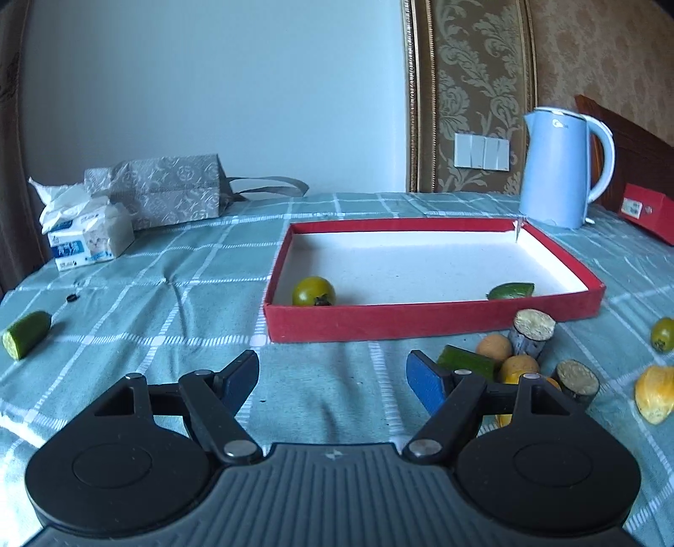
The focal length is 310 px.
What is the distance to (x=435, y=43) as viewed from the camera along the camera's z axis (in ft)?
1.915

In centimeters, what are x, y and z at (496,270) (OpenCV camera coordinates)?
(18.3, -1.0, 32.0)

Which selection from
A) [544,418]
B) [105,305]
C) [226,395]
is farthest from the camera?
[105,305]

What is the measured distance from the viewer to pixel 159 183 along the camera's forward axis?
48.4 centimetres

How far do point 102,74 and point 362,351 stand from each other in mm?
1013

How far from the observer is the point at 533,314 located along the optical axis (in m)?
0.198

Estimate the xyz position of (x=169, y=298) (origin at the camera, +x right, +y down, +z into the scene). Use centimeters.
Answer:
(-16.8, 1.9, 29.2)

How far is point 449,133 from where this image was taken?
69.2cm

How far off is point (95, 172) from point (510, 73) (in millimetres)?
1017

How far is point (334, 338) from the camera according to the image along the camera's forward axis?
22.9cm

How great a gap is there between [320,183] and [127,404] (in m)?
0.741

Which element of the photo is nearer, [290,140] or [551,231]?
[551,231]

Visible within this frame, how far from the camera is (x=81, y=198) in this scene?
0.361 metres

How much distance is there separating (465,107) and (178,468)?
2.815 feet

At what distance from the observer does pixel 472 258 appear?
34.4 cm

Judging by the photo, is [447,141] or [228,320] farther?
[447,141]

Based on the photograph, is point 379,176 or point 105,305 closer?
point 105,305

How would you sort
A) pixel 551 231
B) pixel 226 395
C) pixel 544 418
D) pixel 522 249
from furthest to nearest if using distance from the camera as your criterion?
pixel 551 231
pixel 522 249
pixel 226 395
pixel 544 418

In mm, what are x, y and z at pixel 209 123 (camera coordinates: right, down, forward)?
(-315, -397, 688)

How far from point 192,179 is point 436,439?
0.557 metres

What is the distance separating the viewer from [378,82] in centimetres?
65.3

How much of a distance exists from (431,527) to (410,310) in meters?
0.181

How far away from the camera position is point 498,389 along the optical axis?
8.7 centimetres
